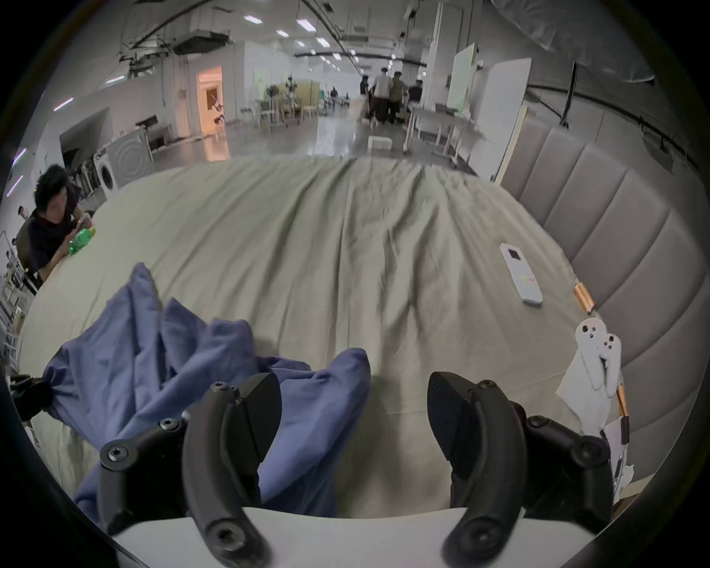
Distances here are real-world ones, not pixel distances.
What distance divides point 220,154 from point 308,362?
12.741 feet

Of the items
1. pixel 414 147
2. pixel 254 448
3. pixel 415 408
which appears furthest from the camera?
pixel 414 147

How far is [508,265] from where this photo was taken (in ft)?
1.093

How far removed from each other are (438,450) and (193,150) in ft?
18.188

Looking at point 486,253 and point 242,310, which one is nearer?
point 242,310

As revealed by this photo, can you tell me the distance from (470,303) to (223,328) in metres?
0.312

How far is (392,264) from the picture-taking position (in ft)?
1.019

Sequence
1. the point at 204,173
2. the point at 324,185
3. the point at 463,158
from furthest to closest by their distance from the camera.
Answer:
the point at 463,158, the point at 204,173, the point at 324,185

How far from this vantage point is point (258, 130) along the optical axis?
3.773m

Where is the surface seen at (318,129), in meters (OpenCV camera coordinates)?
(-0.785, -3.315, 3.657)

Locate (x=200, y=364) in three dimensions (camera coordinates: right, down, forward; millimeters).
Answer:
(-146, 76, 155)

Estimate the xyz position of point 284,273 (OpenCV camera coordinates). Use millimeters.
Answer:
(-99, -14, 282)

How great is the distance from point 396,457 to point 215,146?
16.417 ft

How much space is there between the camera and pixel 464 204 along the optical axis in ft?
1.615

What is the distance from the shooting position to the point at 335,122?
4248 mm

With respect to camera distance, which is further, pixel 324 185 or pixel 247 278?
pixel 324 185

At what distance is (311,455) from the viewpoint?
0.121 m

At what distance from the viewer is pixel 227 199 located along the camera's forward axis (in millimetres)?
419

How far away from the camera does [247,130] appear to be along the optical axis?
12.642 ft

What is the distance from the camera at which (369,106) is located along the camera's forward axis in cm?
439.0

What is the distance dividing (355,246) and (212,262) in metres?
0.234

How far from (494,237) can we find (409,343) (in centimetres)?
35.2

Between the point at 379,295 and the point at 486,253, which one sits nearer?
the point at 379,295
